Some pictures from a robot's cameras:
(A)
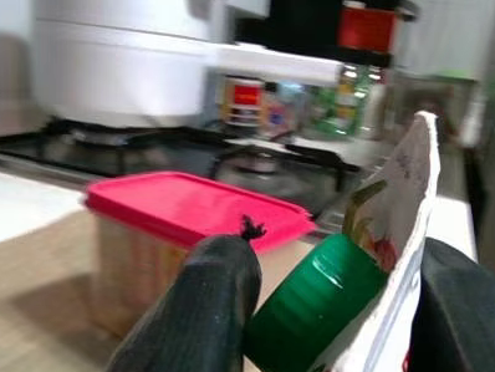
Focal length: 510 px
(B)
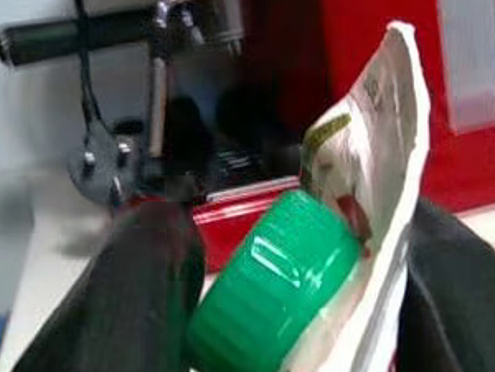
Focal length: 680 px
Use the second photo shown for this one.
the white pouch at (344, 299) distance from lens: 3.0 inches
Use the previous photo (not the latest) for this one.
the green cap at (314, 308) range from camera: 3.1 inches
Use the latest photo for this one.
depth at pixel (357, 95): 4.0 inches
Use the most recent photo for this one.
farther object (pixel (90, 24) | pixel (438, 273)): Pixel (90, 24)
